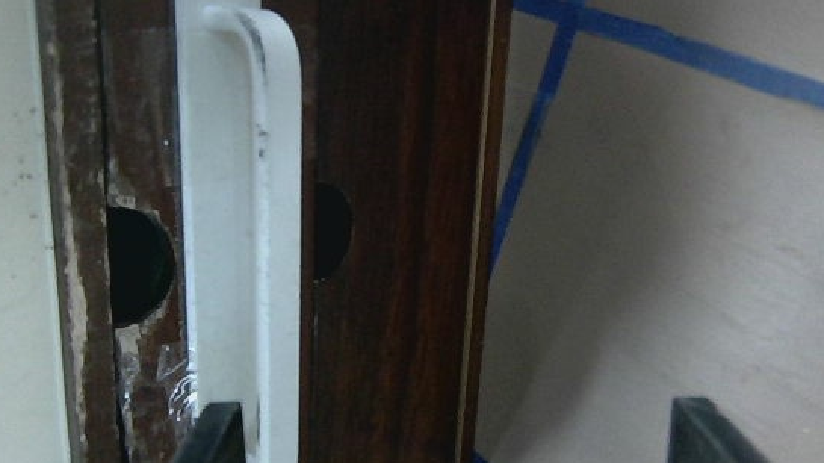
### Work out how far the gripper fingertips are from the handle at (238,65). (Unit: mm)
About 123 millimeters straight-line.

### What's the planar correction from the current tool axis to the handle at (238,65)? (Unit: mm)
It's 63 millimeters left and 78 millimeters up in the gripper's frame.

